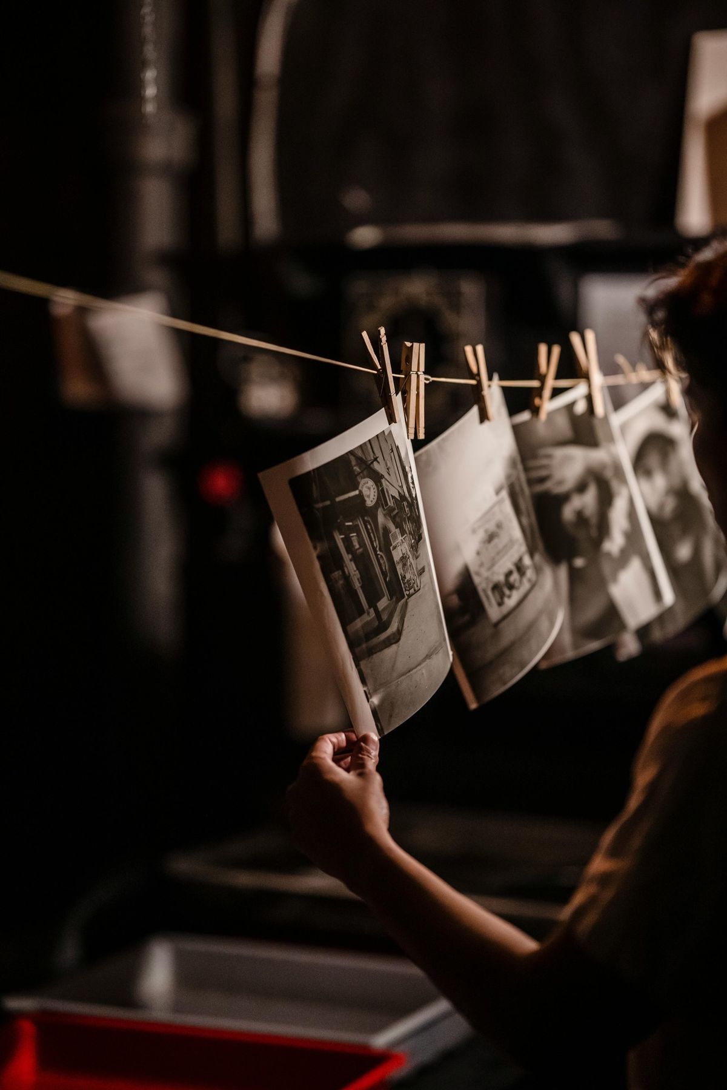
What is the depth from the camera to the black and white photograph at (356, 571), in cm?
201.7
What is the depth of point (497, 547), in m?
2.146
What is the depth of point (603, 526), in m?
2.356
